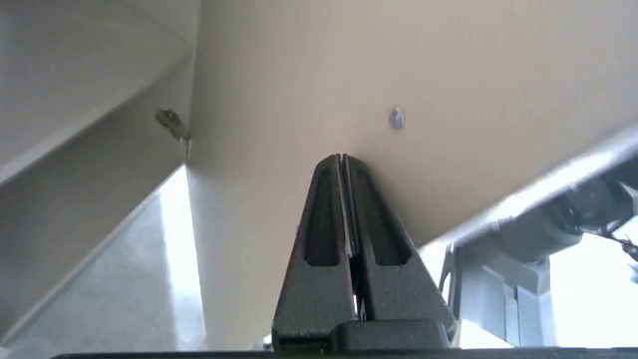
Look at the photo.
### What's the camera's distance to the spot at (x=55, y=317)?
a: 39.3 centimeters b: 79.4 centimeters c: 55.8 centimeters
c

### What's the camera depth reading for the spot at (x=100, y=322)?
a: 30.2 centimeters b: 112.5 centimeters c: 58.3 centimeters
c

### What is the distance between the spot at (x=100, y=322) and the spot at (x=77, y=323), measured point to point?
a: 3.4 centimeters b: 2.1 centimeters
a

### The spot at (x=50, y=329) — depth?
a: 54.8 centimeters b: 32.9 centimeters c: 19.8 centimeters
a

### From where this photo was taken, how far away is the spot at (x=77, y=323)?
a: 116.9 centimeters b: 56.8 centimeters c: 240.9 centimeters
b

### How far off is the spot at (x=50, y=329) from the spot at (x=62, y=326)?
a: 1.6 centimeters b: 2.6 centimeters
a

